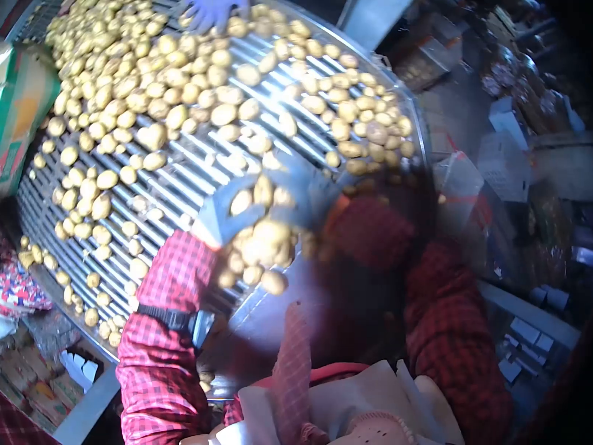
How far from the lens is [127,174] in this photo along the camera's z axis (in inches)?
14.56

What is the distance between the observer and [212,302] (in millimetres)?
453

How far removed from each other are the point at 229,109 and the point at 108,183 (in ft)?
0.98

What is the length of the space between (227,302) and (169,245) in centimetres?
20.8

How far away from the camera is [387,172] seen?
0.50 meters

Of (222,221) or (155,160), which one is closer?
(222,221)

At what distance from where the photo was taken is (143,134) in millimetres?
347

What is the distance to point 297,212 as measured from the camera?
0.37 m

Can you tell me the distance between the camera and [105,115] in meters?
0.30

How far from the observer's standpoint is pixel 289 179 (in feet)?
1.23

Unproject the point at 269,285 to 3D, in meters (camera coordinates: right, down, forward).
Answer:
(-0.051, 0.123, 0.433)

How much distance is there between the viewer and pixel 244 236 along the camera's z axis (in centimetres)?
39.0

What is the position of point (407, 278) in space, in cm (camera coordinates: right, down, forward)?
(17.5, 8.7, 32.0)

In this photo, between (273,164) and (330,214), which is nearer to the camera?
(330,214)

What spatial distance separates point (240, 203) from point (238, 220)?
38 millimetres

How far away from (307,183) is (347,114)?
0.19 meters

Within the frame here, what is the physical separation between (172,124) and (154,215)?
0.19 m

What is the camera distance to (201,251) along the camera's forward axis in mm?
324

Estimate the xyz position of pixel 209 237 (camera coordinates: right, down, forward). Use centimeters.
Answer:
(-13.4, 2.3, 33.7)

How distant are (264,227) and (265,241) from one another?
25 millimetres
